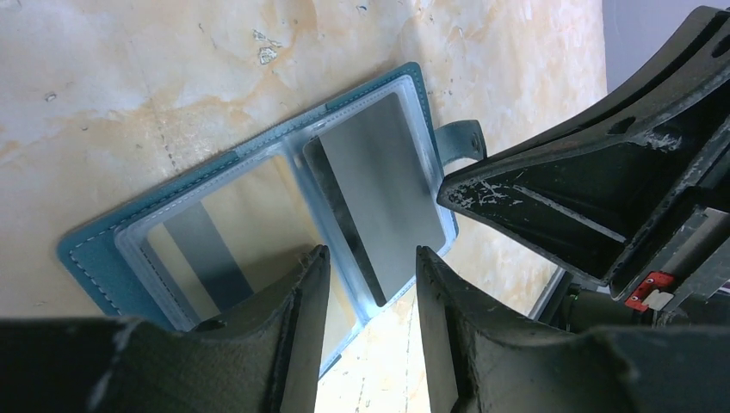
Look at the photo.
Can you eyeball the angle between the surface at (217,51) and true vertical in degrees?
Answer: 90
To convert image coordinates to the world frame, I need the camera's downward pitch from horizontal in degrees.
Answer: 47
